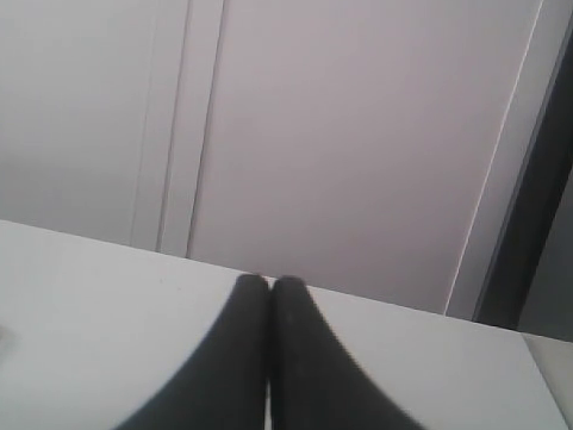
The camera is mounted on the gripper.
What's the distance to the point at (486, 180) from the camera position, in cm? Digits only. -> 111.7
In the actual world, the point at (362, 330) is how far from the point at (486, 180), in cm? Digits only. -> 55.9
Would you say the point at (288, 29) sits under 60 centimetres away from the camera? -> no
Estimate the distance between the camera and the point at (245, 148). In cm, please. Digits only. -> 115.1
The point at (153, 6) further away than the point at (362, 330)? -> yes
